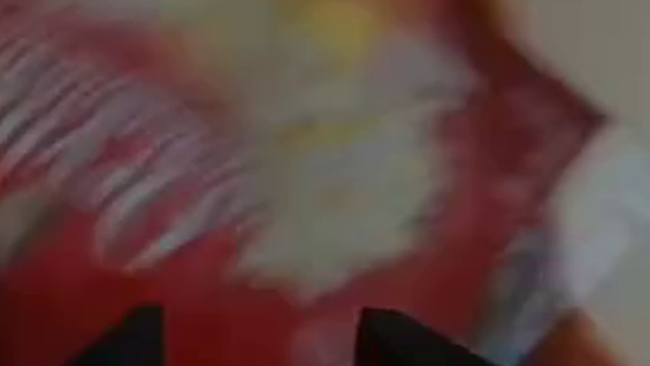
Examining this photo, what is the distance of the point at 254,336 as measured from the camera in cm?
12.0

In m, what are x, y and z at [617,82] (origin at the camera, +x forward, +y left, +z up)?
(0.258, -0.089, 0.031)

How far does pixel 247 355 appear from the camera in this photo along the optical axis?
0.120 meters

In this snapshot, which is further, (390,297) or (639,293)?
(639,293)

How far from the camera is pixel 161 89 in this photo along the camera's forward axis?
121 mm

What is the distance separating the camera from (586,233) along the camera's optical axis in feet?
0.831

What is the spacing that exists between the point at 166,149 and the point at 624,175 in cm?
18.1

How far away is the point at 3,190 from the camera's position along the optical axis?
0.114 metres

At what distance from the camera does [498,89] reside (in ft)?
0.453

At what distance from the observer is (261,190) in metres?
0.122

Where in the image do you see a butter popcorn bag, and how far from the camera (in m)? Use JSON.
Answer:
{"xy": [199, 130], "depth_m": 0.121}

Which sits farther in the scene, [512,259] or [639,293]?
[639,293]

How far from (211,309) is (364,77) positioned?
0.045m

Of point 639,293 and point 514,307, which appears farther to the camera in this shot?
point 639,293

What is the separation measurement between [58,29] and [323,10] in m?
0.043

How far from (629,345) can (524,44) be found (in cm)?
10.0

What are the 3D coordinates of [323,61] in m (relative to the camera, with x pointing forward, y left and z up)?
(0.128, 0.001, 0.020)

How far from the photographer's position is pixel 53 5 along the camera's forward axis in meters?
0.119
